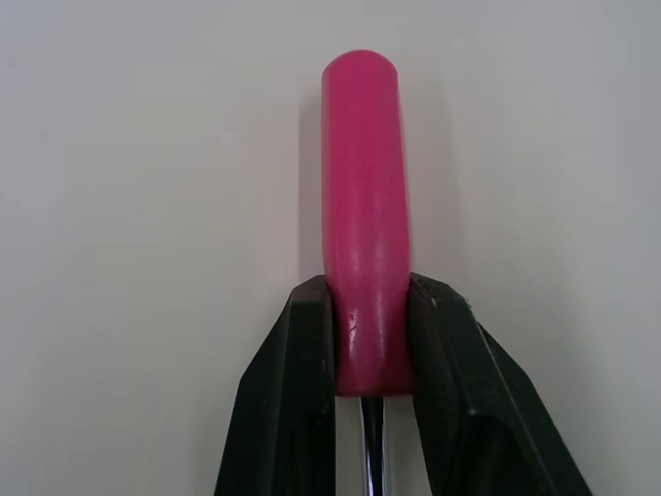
depth from camera for the pink-handled screwdriver at [364, 207]
Give it in cm. 8.9 centimeters from the camera.
Depth to the spot at pixel [371, 224], please. Give it in cm. Maybe 8.8 centimeters.
At what distance from the camera does the spot at pixel [526, 284] appear in cm? Roughly 10.5 centimeters.
